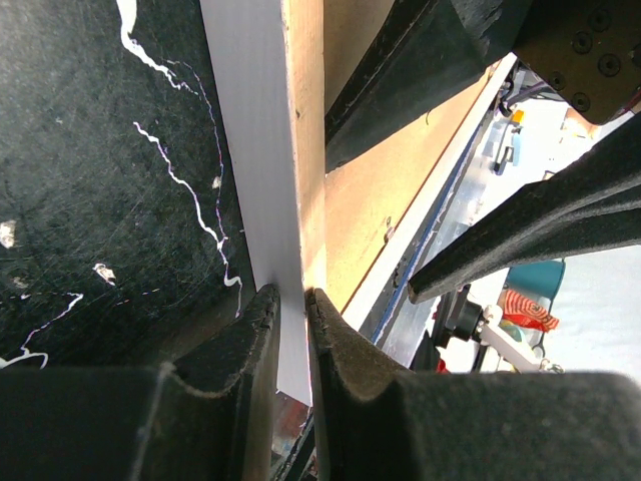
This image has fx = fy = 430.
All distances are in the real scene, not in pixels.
The vector from the point at column 387, row 337 to the point at column 35, row 143 has a length of 0.436 m.
The point at column 111, row 246 appears at a camera distance of 0.087 m.
The camera sees the point at column 387, row 337 at a depth of 0.469 m.
Of the two, the point at column 240, row 302 and the point at column 42, row 213, the farther is the point at column 240, row 302.
